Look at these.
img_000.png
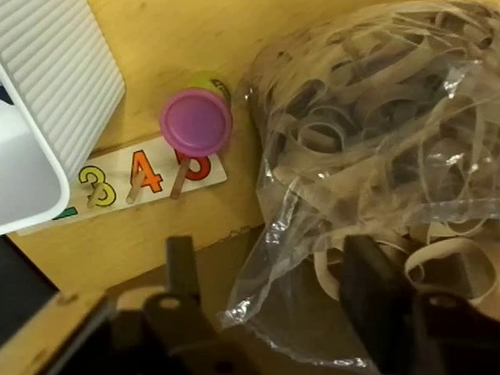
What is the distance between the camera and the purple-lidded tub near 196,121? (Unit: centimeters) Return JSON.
{"estimate_cm": 41.8}
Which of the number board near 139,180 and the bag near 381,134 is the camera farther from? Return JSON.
{"estimate": "number board"}
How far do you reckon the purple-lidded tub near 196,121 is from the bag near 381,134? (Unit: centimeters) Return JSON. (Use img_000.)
{"estimate_cm": 14.7}
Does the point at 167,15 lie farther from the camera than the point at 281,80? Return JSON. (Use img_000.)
{"estimate": true}
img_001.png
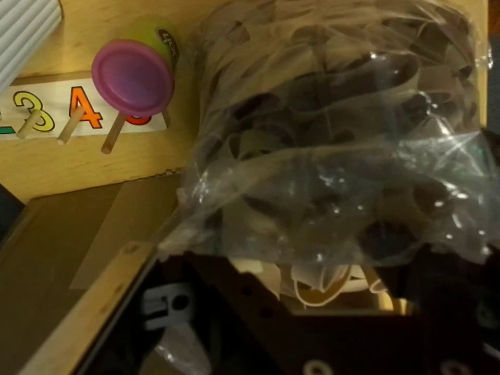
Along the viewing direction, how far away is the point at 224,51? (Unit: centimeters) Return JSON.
{"estimate_cm": 20.1}
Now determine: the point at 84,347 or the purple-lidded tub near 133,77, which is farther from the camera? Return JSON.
{"estimate": "purple-lidded tub near 133,77"}
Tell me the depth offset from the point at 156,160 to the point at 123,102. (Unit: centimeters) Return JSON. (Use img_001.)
{"estimate_cm": -10.7}
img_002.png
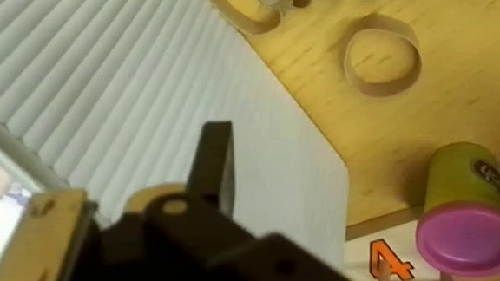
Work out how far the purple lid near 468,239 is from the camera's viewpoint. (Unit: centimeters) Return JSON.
{"estimate_cm": 31.7}
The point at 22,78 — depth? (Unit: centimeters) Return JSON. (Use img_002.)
{"estimate_cm": 20.4}
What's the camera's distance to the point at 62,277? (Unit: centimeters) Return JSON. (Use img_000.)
{"estimate_cm": 57.6}
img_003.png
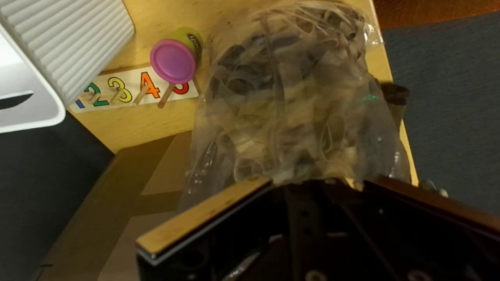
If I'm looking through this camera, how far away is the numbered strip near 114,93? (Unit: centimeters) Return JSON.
{"estimate_cm": 41.3}
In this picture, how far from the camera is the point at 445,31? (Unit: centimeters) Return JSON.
{"estimate_cm": 102.1}
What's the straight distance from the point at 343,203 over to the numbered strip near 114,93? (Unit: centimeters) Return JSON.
{"estimate_cm": 39.6}
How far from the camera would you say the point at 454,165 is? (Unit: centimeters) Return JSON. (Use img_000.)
{"estimate_cm": 27.7}
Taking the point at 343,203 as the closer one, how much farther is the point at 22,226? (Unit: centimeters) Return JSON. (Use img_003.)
{"estimate_cm": 32.5}
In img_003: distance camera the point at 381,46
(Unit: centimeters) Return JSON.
{"estimate_cm": 31.4}
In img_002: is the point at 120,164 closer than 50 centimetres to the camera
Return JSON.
{"estimate": true}
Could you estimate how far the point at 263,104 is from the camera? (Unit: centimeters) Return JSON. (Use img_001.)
{"estimate_cm": 16.1}
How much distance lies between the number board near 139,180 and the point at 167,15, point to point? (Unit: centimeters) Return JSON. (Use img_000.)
{"estimate_cm": 13.9}
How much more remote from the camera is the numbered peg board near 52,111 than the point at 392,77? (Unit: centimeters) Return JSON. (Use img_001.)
{"estimate_cm": 16.0}
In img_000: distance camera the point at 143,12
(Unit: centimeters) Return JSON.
{"estimate_cm": 43.4}
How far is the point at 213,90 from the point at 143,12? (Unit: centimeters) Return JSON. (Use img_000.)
{"estimate_cm": 8.1}
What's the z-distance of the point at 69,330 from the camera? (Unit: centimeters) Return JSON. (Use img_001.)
{"estimate_cm": 8.3}
